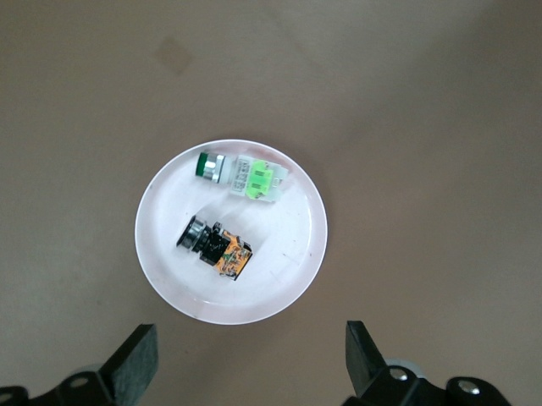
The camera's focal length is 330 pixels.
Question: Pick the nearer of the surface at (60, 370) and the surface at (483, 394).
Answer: the surface at (483, 394)

